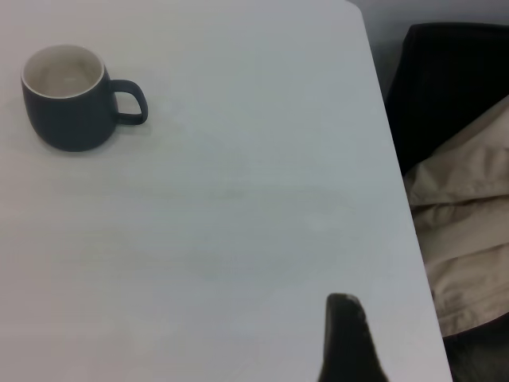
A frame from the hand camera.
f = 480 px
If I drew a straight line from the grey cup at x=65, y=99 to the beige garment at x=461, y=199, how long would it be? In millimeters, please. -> About 509 mm
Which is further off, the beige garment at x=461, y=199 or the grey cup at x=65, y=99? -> The beige garment
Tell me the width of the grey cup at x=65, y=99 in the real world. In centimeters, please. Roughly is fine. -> About 10 cm
